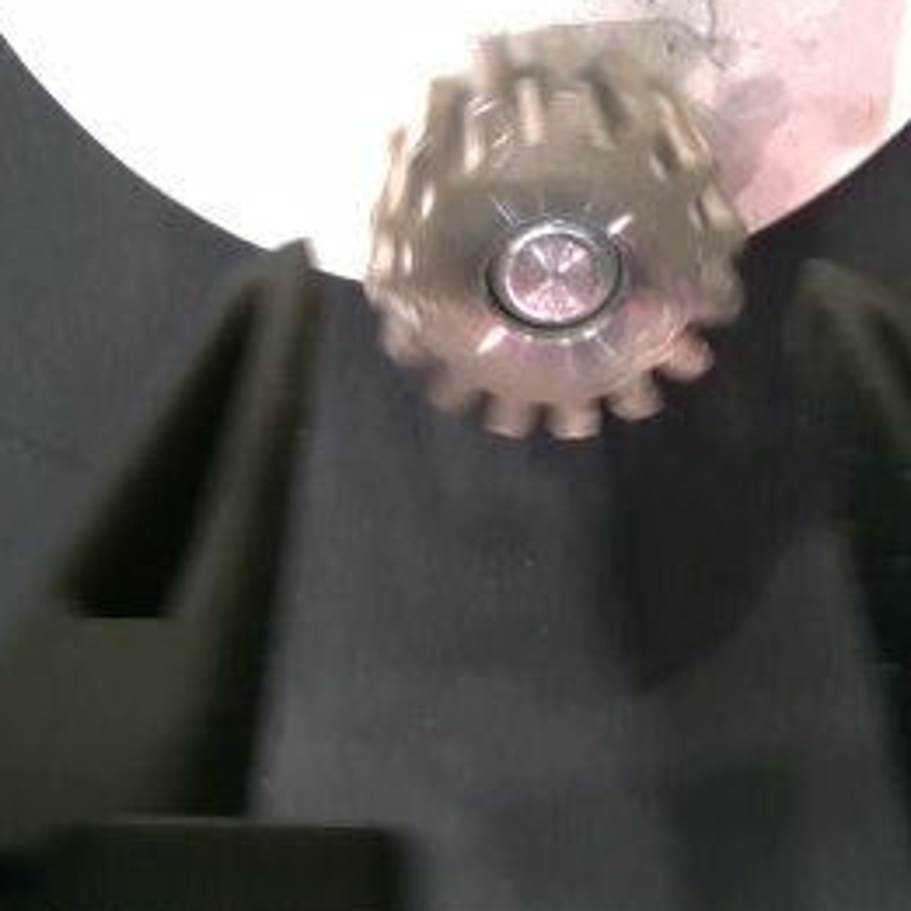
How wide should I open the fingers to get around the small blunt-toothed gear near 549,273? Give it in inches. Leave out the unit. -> 1.6
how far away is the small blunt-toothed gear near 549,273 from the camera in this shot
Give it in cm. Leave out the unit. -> 11.9
